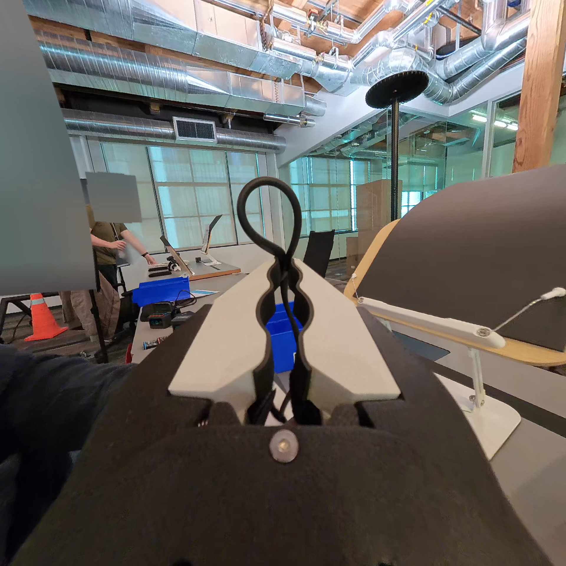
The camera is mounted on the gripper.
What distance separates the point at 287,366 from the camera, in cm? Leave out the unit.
54.6
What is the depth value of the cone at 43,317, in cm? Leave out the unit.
283.9
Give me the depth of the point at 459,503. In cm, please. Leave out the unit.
4.2
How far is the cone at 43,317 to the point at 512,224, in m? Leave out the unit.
4.091
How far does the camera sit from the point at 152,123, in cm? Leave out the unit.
383.3
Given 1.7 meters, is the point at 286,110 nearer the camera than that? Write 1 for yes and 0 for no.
0
